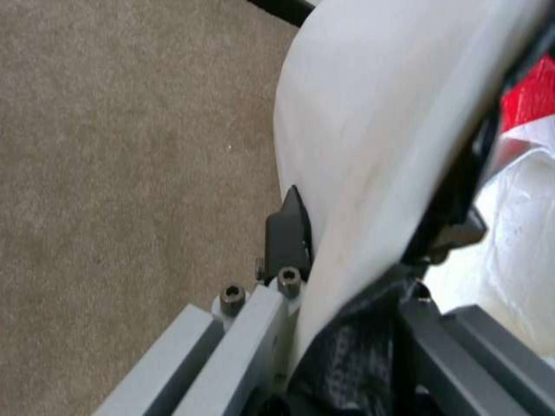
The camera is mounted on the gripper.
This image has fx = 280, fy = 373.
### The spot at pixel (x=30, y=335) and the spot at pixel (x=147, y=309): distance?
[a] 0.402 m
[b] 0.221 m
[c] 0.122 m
c

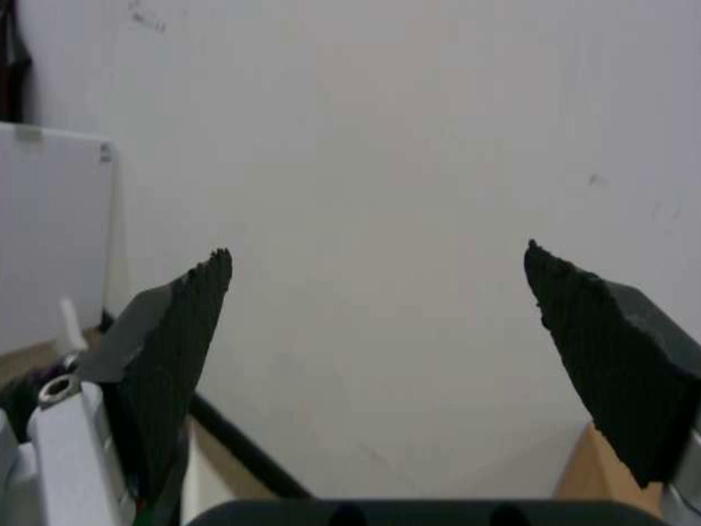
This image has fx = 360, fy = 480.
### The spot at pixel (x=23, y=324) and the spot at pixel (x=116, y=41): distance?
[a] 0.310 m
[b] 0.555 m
b

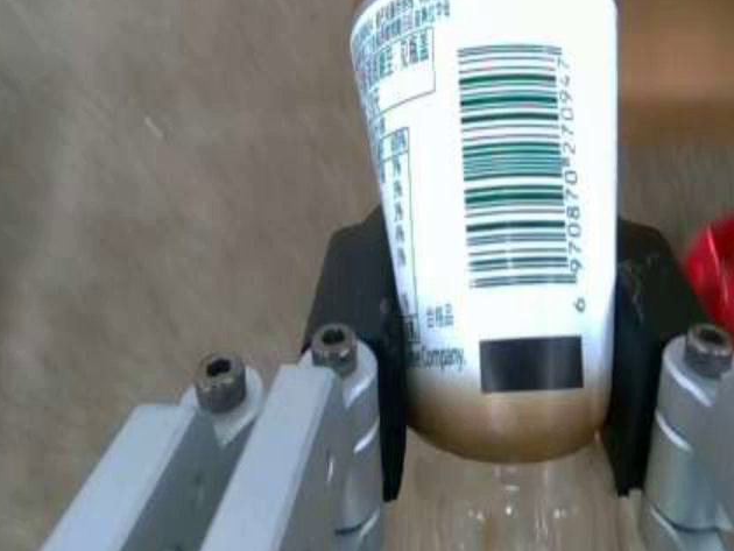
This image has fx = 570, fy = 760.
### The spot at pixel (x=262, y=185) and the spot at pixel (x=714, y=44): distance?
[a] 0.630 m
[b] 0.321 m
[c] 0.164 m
b

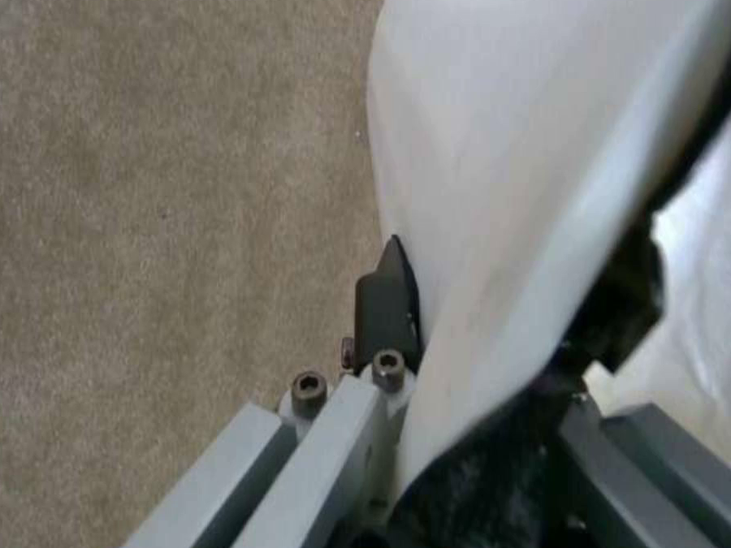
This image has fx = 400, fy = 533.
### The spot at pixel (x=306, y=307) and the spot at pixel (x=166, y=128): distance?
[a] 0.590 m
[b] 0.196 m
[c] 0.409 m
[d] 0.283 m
b

